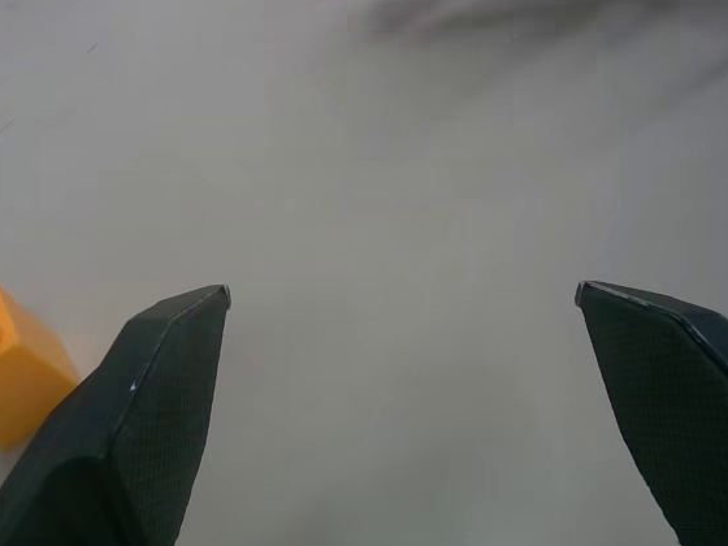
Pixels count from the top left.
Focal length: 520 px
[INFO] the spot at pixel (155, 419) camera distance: 6 cm
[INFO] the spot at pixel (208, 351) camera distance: 9 cm
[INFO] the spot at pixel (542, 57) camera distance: 25 cm
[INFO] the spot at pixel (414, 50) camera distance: 27 cm
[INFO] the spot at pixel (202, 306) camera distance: 8 cm
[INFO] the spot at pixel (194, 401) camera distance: 8 cm
